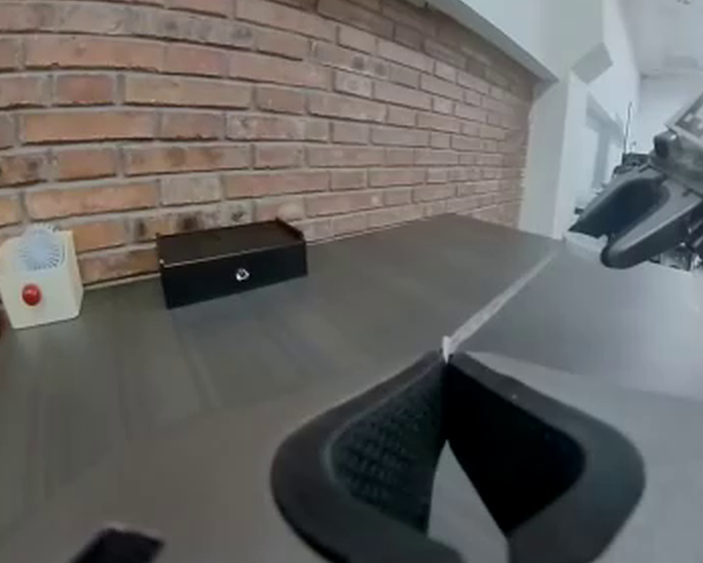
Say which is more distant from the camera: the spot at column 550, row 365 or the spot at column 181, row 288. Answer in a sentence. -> Seen from the camera, of the spot at column 550, row 365 and the spot at column 181, row 288 the further one is the spot at column 181, row 288.
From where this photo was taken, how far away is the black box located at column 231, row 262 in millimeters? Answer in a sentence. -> The black box located at column 231, row 262 has a depth from the camera of 517 mm.
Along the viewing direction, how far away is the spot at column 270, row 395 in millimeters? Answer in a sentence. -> The camera is separated from the spot at column 270, row 395 by 343 mm.
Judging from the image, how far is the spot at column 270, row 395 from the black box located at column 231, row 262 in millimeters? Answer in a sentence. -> The 3D distance between the spot at column 270, row 395 and the black box located at column 231, row 262 comes to 254 mm.
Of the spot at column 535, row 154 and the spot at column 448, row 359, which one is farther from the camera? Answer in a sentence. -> In this photo, of the spot at column 448, row 359 and the spot at column 535, row 154, the more distant one is the spot at column 535, row 154.
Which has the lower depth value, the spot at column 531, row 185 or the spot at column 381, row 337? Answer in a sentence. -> When the spot at column 531, row 185 and the spot at column 381, row 337 are compared by distance to the camera, the closer is the spot at column 381, row 337.
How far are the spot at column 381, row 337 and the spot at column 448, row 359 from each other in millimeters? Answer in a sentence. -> The straight-line distance between the spot at column 381, row 337 and the spot at column 448, row 359 is 331 mm.
